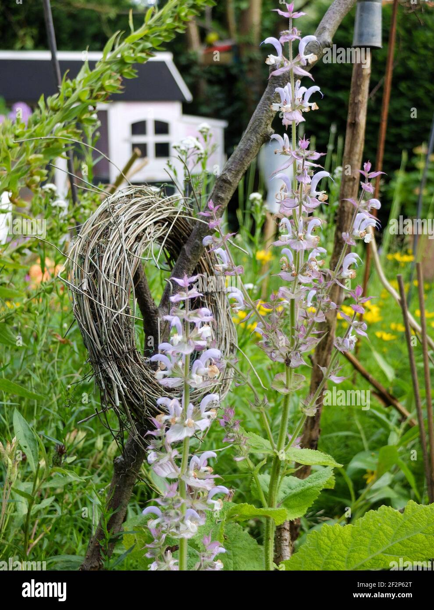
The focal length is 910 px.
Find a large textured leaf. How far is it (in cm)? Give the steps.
Pixel: (298, 491)
Endpoints: (254, 497), (334, 483)
Span in pixels = sqrt((334 - 254)^2 + (497 - 483)^2) = 81 px
Physical span ≈ 10.2 cm
Distance = focal length * physical span / span in pixels = 910 * 10.2 / 81 = 114.6 cm
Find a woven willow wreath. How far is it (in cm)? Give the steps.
Pixel: (116, 300)
Endpoints: (129, 188), (140, 435)
Span in pixels = sqrt((140 - 129)^2 + (435 - 188)^2) = 247 px
Physical span ≈ 30.5 cm
Distance = focal length * physical span / span in pixels = 910 * 30.5 / 247 = 112.4 cm
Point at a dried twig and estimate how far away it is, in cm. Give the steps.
Pixel: (380, 389)
Endpoints: (344, 352), (415, 425)
Span in pixels = sqrt((415 - 344)^2 + (425 - 352)^2) = 102 px
Physical span ≈ 17.6 cm
Distance = focal length * physical span / span in pixels = 910 * 17.6 / 102 = 157.0 cm
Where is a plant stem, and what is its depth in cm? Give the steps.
Pixel: (185, 456)
Endpoints: (183, 569), (186, 300)
Span in pixels = sqrt((186 - 183)^2 + (569 - 300)^2) = 269 px
Physical span ≈ 28.0 cm
Distance = focal length * physical span / span in pixels = 910 * 28.0 / 269 = 94.7 cm
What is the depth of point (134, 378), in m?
1.100
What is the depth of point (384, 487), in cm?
151.5
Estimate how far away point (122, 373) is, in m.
1.097
